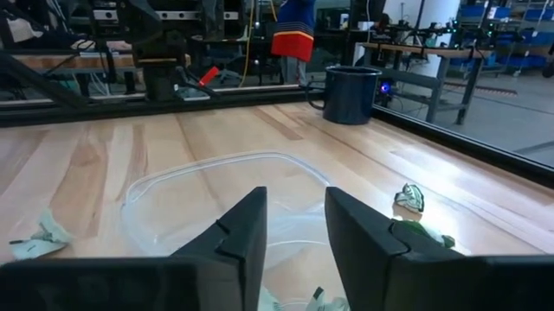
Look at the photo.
Under 30 cm from my fingertips to the paper @ column 53, row 238? Yes.
